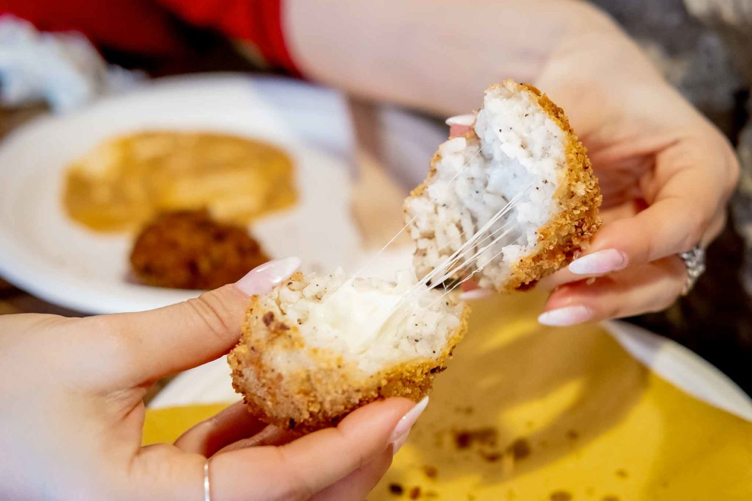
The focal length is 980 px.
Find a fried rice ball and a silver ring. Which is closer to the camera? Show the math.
Fried rice ball: pixel (341, 347), depth ≈ 22.1 cm
Silver ring: pixel (692, 267), depth ≈ 28.0 cm
Comparison: 22.1 < 28.0
Answer: fried rice ball
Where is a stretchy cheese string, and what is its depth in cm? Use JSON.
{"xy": [457, 257], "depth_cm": 24.0}
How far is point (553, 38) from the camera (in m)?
0.31
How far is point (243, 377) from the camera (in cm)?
22.4
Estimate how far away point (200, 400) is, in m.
0.30
